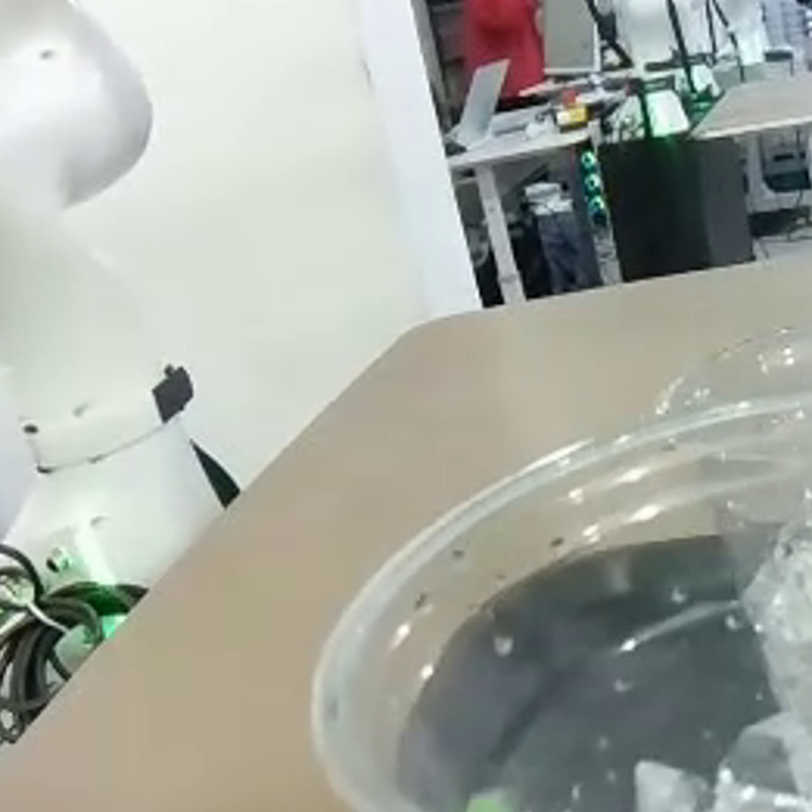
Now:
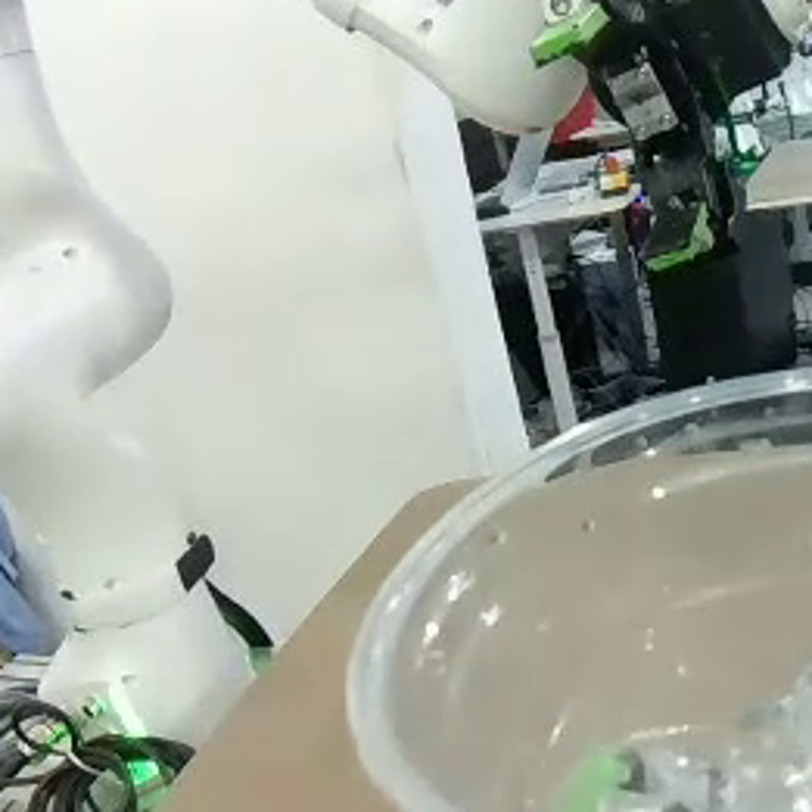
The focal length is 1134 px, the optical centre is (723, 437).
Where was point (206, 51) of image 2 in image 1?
out of view
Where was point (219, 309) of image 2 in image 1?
[177, 233]
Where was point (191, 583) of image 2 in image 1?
[167, 415]
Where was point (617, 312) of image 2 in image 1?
[574, 260]
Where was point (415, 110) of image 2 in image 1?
[378, 19]
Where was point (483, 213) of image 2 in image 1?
[439, 155]
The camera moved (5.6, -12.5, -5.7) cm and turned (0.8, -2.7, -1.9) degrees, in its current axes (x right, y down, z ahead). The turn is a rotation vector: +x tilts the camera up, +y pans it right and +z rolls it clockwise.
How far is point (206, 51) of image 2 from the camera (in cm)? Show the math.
Match in image 1: out of view, so can't triangulate
Depth: about 165.3 cm
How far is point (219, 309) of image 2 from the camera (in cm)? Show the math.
Match in image 1: (177, 233)
Lens distortion: too large to triangulate
Depth: about 183.0 cm
